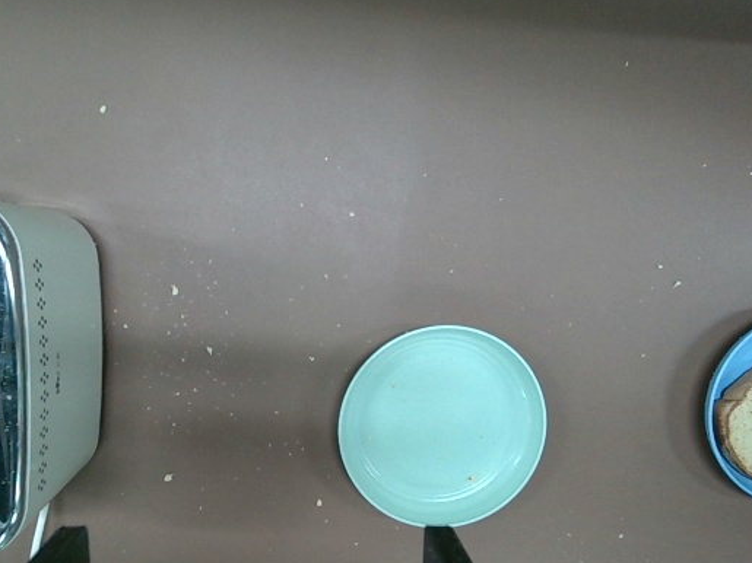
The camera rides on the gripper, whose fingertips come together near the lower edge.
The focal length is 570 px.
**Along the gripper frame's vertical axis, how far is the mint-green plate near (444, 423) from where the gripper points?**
69 mm down

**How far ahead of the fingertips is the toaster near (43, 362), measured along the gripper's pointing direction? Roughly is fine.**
228 mm

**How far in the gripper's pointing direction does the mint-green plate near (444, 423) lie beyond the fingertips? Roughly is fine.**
383 mm

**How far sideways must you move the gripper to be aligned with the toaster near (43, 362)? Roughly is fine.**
164 mm left

